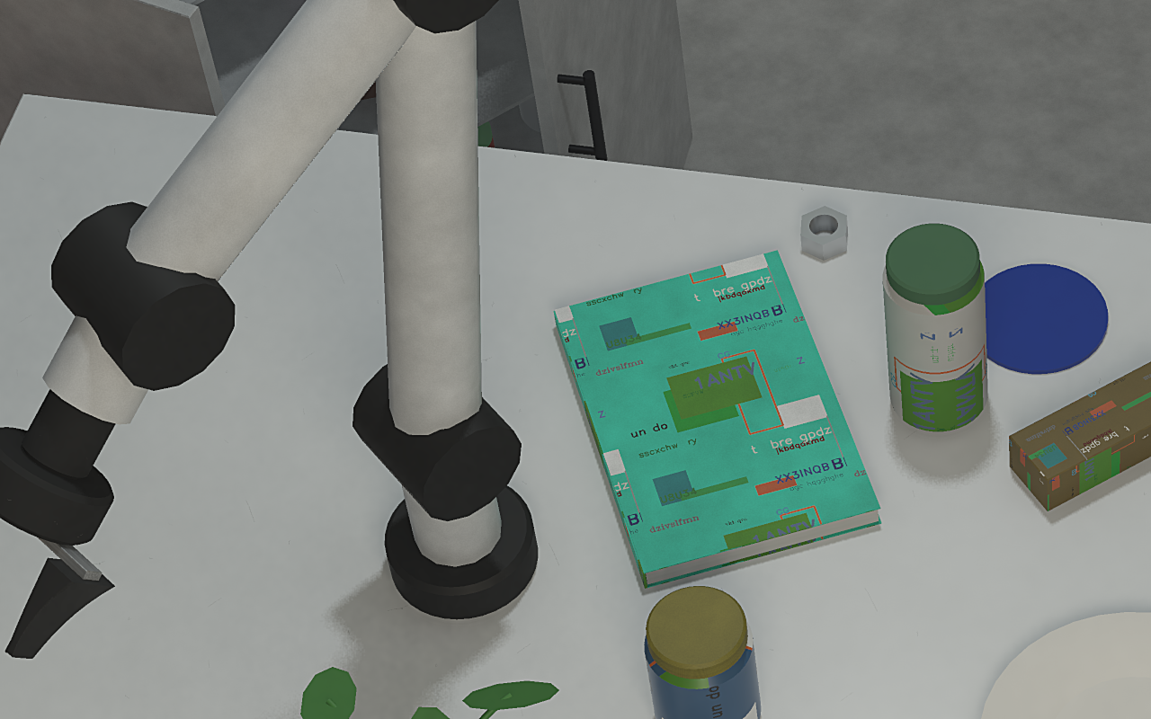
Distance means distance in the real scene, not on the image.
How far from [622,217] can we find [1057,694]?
0.516m

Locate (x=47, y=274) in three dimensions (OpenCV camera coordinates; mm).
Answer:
(-385, -62, 2588)

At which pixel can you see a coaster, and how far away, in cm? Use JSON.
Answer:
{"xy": [1042, 318], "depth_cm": 245.6}

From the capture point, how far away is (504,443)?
2.253m

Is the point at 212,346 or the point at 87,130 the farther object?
the point at 87,130

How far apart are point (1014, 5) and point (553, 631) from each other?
1734mm

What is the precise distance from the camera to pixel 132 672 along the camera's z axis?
7.723 feet

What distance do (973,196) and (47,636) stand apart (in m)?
1.832

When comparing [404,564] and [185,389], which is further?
[185,389]

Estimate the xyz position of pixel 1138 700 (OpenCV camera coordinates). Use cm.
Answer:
(35.7, 21.6, 225.1)

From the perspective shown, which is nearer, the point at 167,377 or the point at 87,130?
the point at 167,377

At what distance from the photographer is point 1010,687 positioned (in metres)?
2.256

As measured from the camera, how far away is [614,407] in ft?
7.971

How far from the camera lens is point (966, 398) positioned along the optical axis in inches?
93.72

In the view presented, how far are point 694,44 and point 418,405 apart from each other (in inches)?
69.09

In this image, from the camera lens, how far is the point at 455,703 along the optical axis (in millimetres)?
2311

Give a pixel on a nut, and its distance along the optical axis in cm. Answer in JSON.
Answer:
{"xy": [822, 223], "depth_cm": 252.8}

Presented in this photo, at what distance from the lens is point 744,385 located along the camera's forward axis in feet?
7.972

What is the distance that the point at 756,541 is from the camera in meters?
2.345
